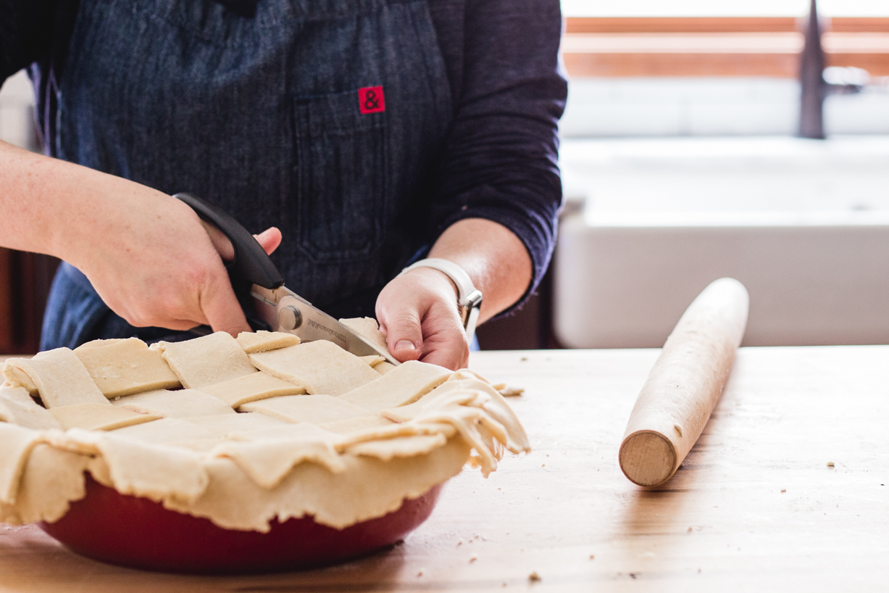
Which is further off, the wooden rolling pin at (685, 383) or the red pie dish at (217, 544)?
The wooden rolling pin, it's more distant.
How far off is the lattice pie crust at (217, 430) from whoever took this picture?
66.0 centimetres from the camera.
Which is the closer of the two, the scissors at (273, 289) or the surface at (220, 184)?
The scissors at (273, 289) is the nearer one.
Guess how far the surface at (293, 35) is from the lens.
Around 100.7 centimetres.
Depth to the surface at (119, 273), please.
The depth is 85.3 centimetres.
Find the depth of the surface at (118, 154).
Close to 103.6 centimetres.
